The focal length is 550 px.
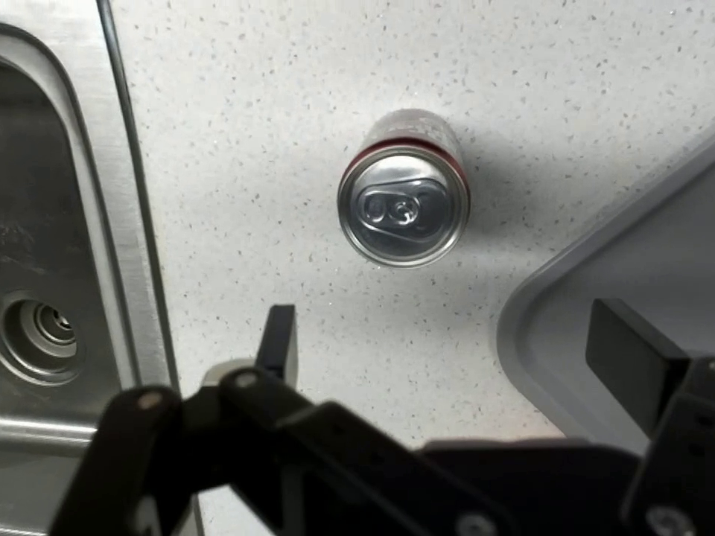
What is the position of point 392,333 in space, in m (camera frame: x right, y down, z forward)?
(0.024, 0.044, 0.369)

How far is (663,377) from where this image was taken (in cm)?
12.8

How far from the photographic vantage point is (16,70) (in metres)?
0.335

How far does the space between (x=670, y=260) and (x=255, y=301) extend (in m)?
0.258

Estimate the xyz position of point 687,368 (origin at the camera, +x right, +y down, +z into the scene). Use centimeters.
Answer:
(7.5, 2.3, 12.6)

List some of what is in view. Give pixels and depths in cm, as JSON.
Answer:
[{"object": "steel sink", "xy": [124, 246], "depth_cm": 36.3}]

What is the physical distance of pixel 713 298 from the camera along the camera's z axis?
33.2cm

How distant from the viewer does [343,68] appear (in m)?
0.307

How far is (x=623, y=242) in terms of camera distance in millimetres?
325

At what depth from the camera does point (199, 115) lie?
326 millimetres

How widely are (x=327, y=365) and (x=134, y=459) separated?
0.978 feet

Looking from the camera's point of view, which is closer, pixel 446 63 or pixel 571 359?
pixel 446 63

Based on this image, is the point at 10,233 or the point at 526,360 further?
the point at 10,233

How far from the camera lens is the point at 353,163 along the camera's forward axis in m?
0.226

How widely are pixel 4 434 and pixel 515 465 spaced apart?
2.169 ft

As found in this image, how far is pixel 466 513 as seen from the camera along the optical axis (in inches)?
2.85

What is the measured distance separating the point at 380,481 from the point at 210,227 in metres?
0.296

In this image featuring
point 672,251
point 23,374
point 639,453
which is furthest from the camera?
point 23,374
